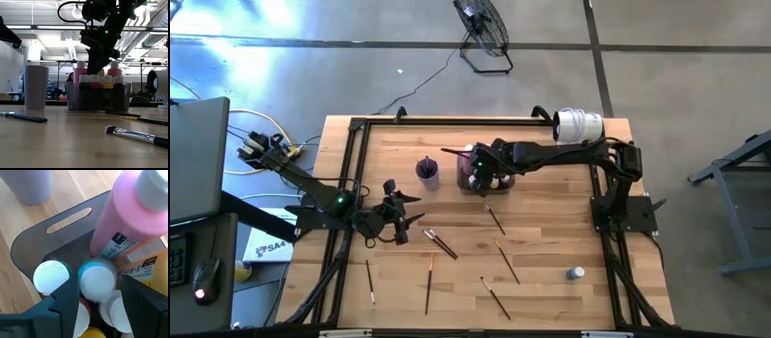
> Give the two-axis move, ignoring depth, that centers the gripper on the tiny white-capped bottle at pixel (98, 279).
Aligning the claw with the tiny white-capped bottle at pixel (98, 279) in the gripper's own frame takes 0.3 cm to the left and 0.3 cm down.
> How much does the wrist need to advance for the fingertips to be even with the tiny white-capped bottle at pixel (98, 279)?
The tiny white-capped bottle at pixel (98, 279) lies ahead of the gripper tips, along the gripper axis, by 0.5 cm.
